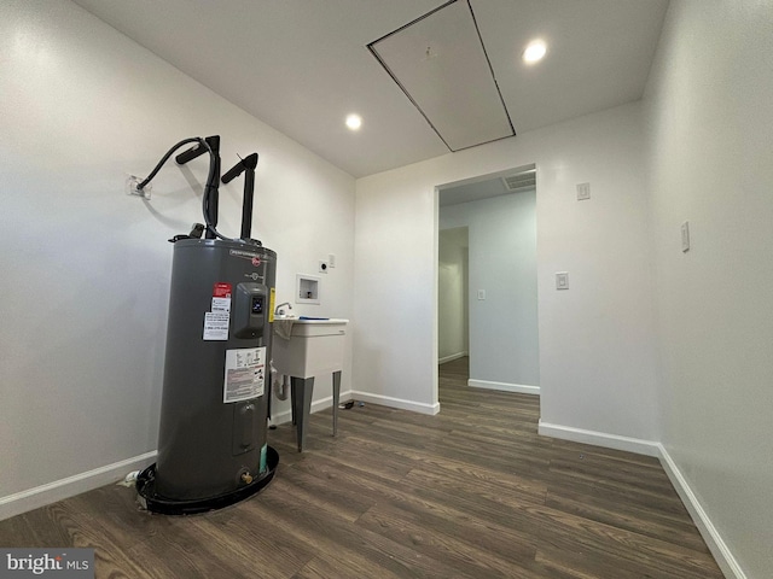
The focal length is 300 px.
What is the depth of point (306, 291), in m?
2.777
